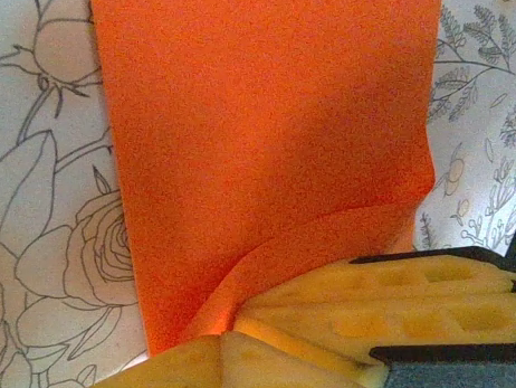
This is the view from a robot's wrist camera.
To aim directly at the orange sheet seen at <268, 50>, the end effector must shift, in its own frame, up.
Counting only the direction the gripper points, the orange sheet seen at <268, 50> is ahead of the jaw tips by 25 millimetres.
